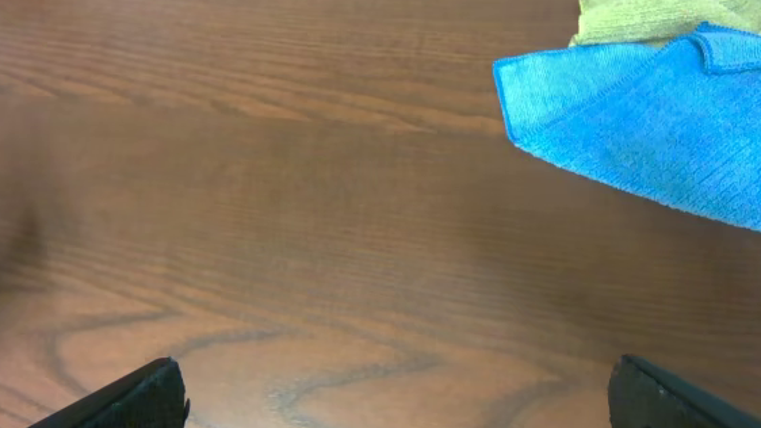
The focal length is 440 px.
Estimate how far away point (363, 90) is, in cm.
38.9
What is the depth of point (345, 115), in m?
0.380
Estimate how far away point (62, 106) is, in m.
0.419
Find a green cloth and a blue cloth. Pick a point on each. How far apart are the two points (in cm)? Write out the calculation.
Green cloth: at (627, 14), depth: about 34.3 cm
Blue cloth: at (684, 122), depth: about 31.8 cm
Offset across the image: about 9.6 cm
Depth offset = 34.3 - 31.8 = 2.5 cm
Distance = sqrt(offset across the image^2 + depth offset^2) = sqrt(9.6^2 + 2.5^2) = 9.9 cm
